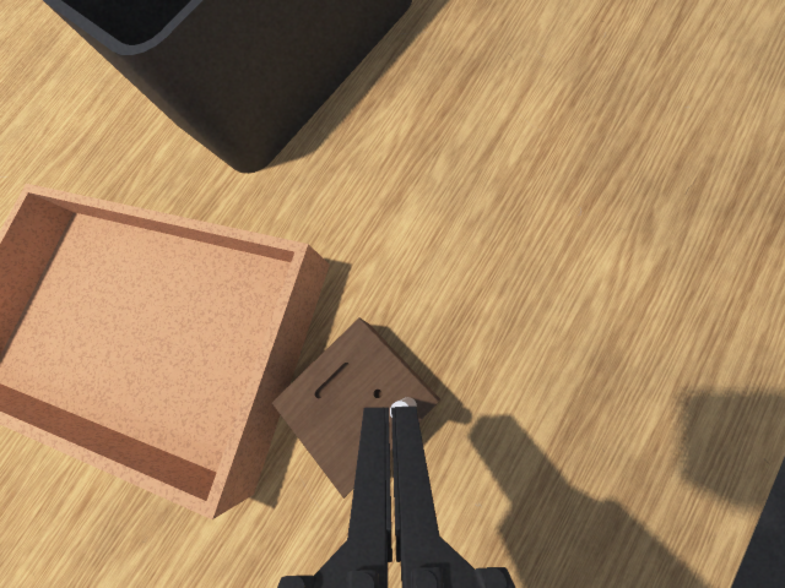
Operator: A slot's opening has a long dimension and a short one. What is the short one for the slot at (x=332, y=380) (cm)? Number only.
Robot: 0.5
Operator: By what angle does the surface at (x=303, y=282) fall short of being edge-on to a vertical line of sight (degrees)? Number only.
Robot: 0
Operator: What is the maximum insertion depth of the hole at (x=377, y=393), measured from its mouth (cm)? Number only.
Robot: 0.5
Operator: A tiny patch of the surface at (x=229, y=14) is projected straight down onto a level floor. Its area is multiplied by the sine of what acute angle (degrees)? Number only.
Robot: 0
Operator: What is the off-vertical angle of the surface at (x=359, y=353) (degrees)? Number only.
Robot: 90
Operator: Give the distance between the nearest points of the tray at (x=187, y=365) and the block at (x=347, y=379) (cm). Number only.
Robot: 0.5
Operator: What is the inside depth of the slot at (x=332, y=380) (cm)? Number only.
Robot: 0.4
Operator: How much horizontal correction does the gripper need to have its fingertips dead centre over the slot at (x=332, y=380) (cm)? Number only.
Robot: 4.5
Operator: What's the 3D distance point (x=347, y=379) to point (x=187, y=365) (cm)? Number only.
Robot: 12.3
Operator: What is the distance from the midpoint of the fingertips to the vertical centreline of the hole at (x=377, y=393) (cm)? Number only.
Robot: 1.8
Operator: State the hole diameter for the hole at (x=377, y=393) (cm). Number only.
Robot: 0.5
